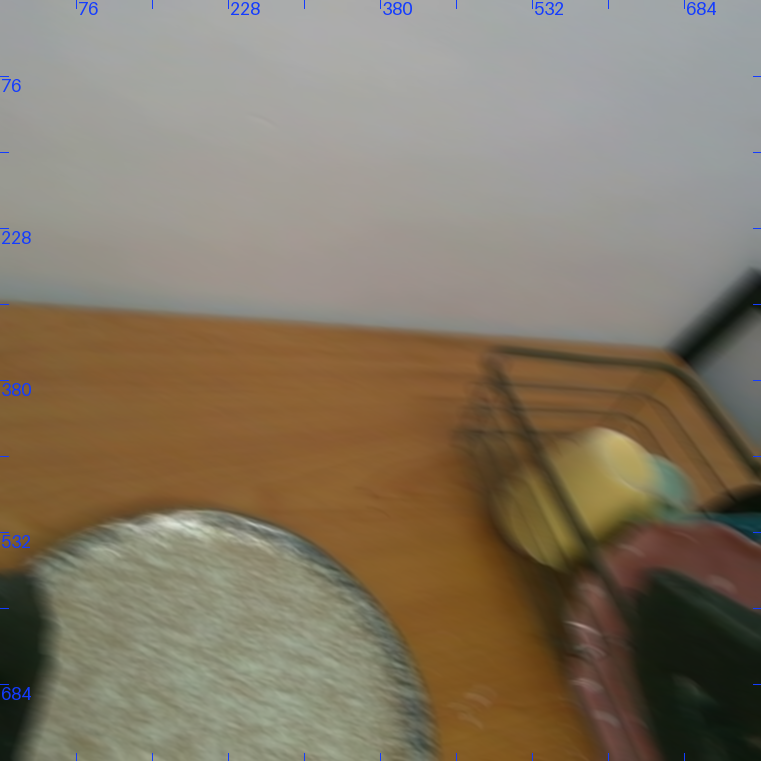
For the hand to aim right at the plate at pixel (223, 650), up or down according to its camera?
Nudge it down.
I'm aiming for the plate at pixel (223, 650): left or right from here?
Hmm, left.
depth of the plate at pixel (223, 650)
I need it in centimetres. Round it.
Roughly 37 cm from the viewpoint.
